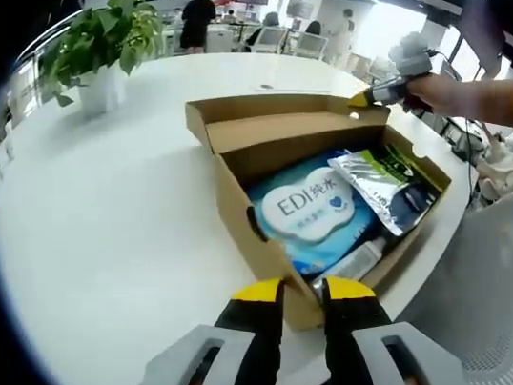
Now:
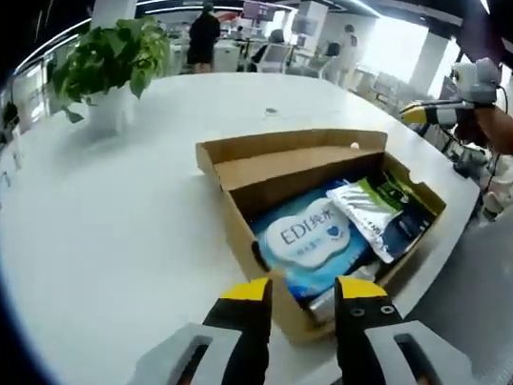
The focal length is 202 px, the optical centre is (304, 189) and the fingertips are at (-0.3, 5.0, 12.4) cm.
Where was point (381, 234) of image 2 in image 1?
[388, 205]
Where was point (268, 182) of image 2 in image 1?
[265, 146]
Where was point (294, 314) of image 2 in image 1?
[296, 293]
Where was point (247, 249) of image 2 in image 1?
[241, 217]
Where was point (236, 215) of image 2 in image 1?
[230, 182]
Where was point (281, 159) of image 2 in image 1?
[279, 123]
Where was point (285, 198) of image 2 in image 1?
[283, 166]
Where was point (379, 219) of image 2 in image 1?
[384, 190]
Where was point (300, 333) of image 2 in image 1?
[304, 315]
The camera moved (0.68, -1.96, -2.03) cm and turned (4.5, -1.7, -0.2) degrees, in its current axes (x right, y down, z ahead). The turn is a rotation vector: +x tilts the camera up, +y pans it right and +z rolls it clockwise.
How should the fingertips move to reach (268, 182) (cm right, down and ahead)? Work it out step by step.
In image 1: (265, 146)
Lens distortion: small
Without the rotation = (265, 146) rotated by (-4.5, 1.7, 0.2) degrees = (272, 162)
Parallax in y = 162 - 182 = -20 px
Pixels from centre = 162 - 189 = -27 px
Depth = (focal length × move down - pixels from centre × move ahead) / parallax = (202 × (-1.96) - (-27) × (-2.03)) / (-20) = (-395.92 - 54.81) / (-20) = -450.73 / (-20) = 22.5 cm
Right of the camera = (x - centre x) × depth / focal length = (268 - 304) × 22.5 / 202 = -4.0 cm
Down from the camera = (y - centre y) × depth / focal length = (182 - 189) × 22.5 / 202 = -0.8 cm
Offset = (right, down, depth) - fingertips = (-4.0, -0.8, 22.5) - (-0.3, 5.0, 12.4) = (-3.7, -5.8, 10.1) cm
Between the fingers? no
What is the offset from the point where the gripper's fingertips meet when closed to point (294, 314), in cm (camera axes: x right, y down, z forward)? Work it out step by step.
In image 1: (296, 293)
Lens distortion: too large to triangulate
Estimated depth ≈ 13.5 cm
Right of the camera ≈ -0.8 cm
Down from the camera ≈ 9.7 cm
Offset = (right, down, depth) - fingertips = (-0.8, 9.7, 13.5) - (-0.3, 5.0, 12.4) = (-0.5, 4.7, 1.1) cm
Between the fingers? no
